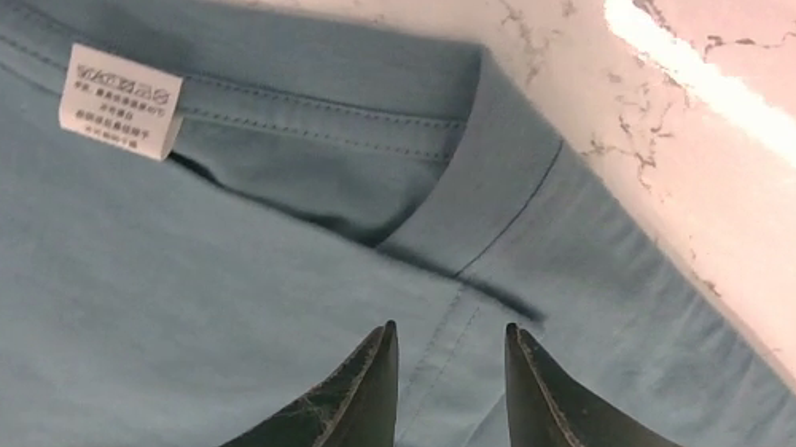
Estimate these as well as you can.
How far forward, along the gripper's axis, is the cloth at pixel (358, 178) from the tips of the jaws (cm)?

Roughly 4.0 centimeters ahead of the tips.

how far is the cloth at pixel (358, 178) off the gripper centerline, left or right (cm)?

Something like 2.4 centimeters left.

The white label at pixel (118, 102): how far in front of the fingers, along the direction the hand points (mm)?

Looks like 49 millimeters.

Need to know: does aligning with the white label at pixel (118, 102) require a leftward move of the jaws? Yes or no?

yes

